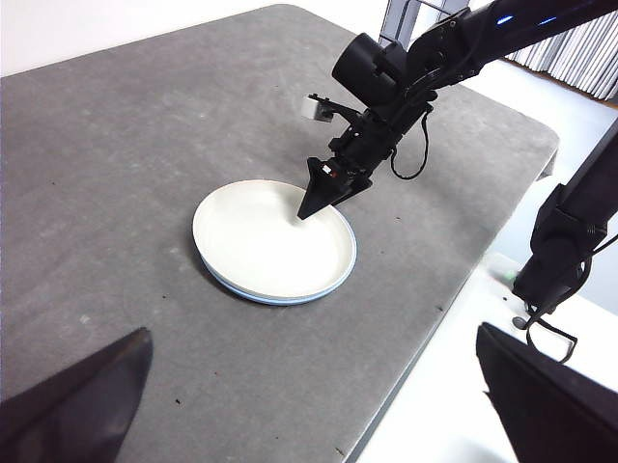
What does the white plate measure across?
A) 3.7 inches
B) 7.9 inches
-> B
